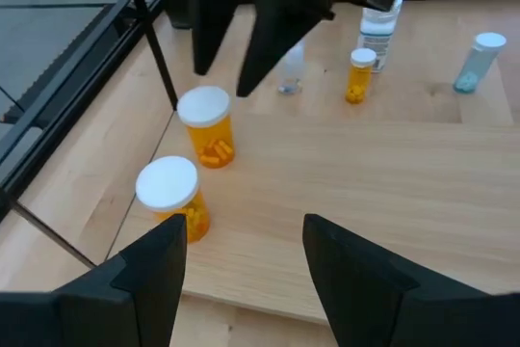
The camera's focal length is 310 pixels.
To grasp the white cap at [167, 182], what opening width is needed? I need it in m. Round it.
approximately 0.05 m
